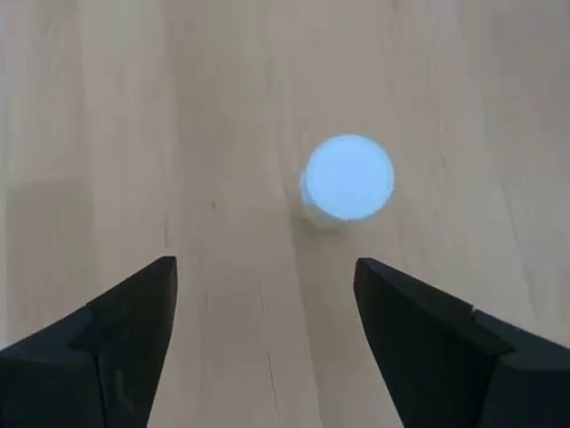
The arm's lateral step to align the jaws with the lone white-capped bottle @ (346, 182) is 2.3 cm to the right.
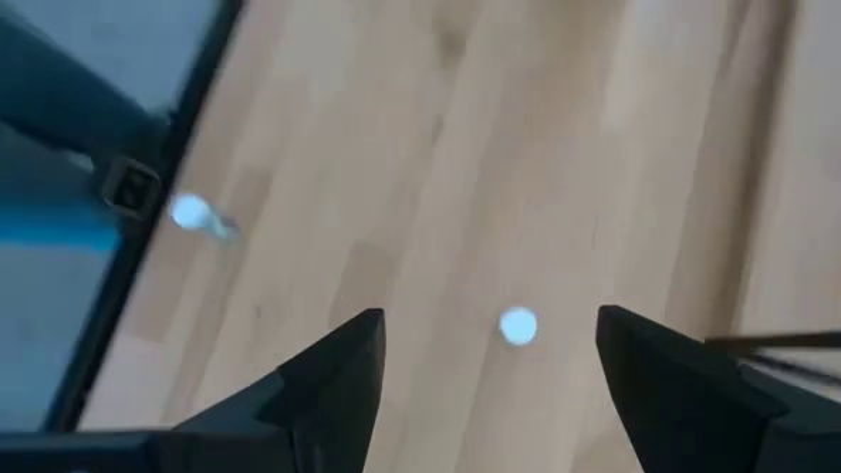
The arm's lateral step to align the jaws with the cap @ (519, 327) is 3.7 cm to the right.
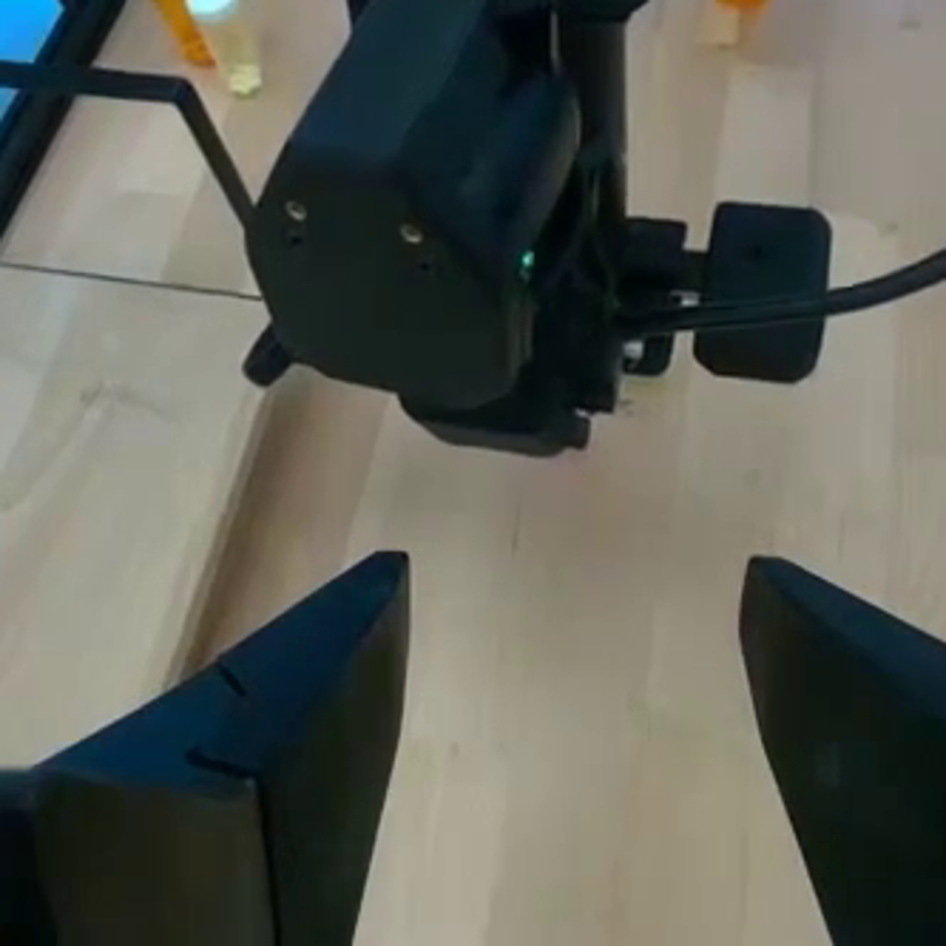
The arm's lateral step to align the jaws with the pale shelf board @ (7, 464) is 22.3 cm to the left.
